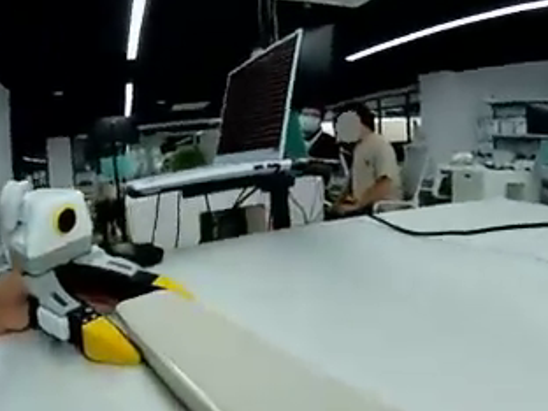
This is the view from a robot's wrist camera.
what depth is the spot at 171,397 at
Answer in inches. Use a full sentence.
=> From where the picture was taken, the spot at 171,397 is about 7.2 inches away.
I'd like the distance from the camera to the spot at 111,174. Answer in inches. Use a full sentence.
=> The spot at 111,174 sits 155.8 inches from the camera.
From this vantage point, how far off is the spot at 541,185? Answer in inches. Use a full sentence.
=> The camera sees the spot at 541,185 at a depth of 132.8 inches.
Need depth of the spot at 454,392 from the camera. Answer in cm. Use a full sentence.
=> In this image, the depth of the spot at 454,392 is roughly 16.0 centimetres.
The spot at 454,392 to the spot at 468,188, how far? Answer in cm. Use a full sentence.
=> Between the spot at 454,392 and the spot at 468,188, the distance is 326.7 centimetres.
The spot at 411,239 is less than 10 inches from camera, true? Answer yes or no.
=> No.
